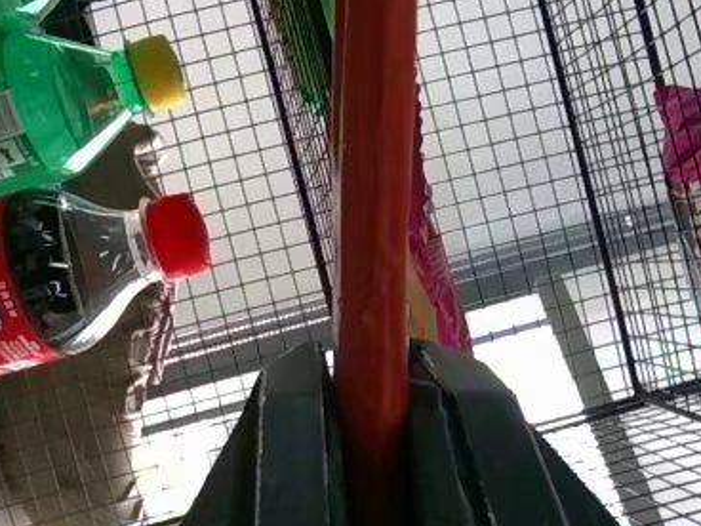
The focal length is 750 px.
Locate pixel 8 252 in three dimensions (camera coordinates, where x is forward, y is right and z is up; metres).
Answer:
(0.228, -0.108, 0.004)

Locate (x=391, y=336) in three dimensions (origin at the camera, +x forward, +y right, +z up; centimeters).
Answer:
(7.4, 0.4, -0.7)

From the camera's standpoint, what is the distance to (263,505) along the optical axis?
0.065 m

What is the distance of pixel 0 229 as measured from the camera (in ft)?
0.757

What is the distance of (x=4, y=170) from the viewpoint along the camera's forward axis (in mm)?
282

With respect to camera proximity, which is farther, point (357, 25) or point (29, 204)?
point (29, 204)

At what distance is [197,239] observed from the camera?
0.257 metres

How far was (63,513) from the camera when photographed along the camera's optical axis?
378 millimetres

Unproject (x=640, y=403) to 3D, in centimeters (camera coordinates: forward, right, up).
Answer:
(44.6, 16.7, -8.1)

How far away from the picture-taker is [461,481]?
7.1cm

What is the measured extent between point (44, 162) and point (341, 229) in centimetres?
24.7

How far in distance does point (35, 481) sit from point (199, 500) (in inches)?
14.07

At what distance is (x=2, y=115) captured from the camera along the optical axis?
0.274m

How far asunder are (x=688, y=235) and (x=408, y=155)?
299mm

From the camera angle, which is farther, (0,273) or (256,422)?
(0,273)

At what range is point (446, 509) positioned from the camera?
0.222 feet

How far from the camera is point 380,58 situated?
0.247 ft

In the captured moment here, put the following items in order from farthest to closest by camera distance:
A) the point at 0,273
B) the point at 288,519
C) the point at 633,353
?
1. the point at 633,353
2. the point at 0,273
3. the point at 288,519

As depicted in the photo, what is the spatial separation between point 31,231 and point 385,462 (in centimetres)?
19.3

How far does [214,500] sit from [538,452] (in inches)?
1.21

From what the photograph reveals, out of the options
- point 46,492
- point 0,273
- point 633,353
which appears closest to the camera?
point 0,273

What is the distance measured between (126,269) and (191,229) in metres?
0.026

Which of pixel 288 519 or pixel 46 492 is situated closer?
pixel 288 519
